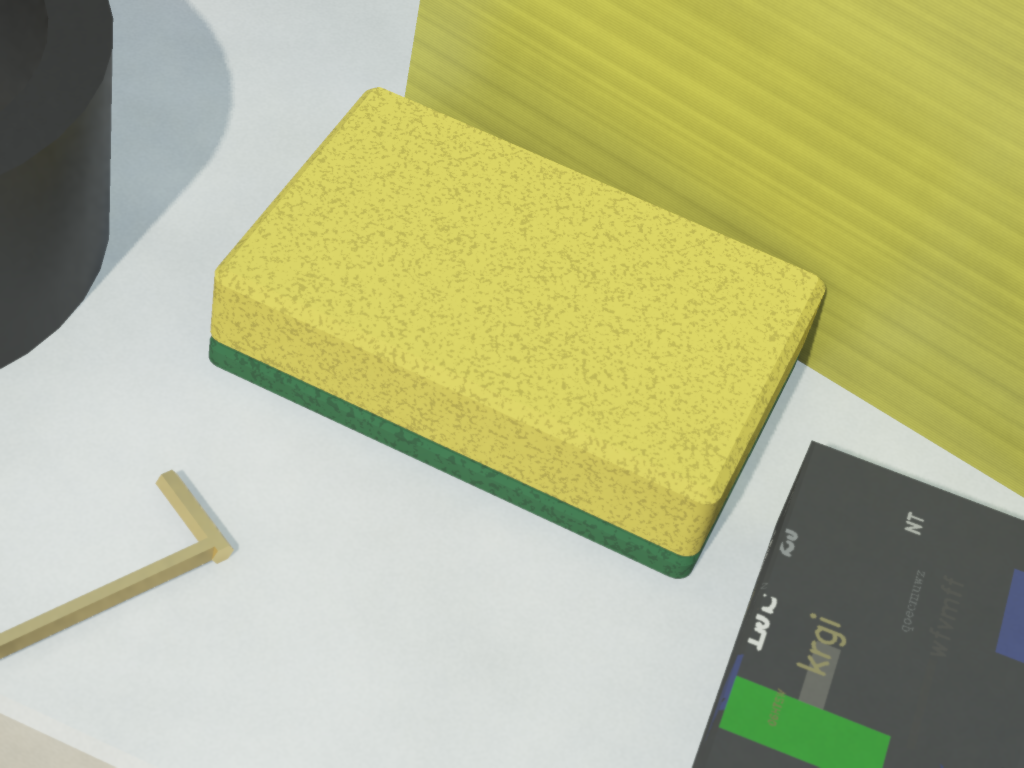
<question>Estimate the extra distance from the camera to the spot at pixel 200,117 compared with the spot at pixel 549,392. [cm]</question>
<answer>6.9</answer>
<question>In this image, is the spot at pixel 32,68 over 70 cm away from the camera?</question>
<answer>No</answer>
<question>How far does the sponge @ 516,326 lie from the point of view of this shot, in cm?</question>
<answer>36.3</answer>
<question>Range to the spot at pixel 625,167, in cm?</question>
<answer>40.2</answer>
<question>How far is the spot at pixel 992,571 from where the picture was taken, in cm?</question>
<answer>34.2</answer>
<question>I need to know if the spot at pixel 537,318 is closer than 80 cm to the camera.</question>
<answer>Yes</answer>
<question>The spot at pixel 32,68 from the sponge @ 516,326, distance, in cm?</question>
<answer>10.9</answer>
